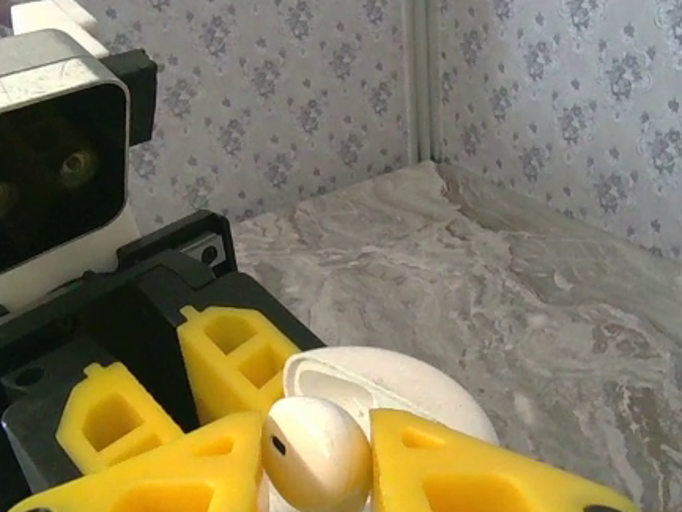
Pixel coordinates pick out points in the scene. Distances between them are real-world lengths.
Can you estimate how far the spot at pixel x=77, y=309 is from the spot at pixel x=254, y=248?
57.0 centimetres.
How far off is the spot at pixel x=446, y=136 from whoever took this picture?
89.0 centimetres.
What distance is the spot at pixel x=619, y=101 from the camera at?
62.1 centimetres.
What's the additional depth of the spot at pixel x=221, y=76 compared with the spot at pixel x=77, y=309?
59.3 centimetres.
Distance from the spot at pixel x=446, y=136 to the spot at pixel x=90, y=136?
80.6 centimetres.
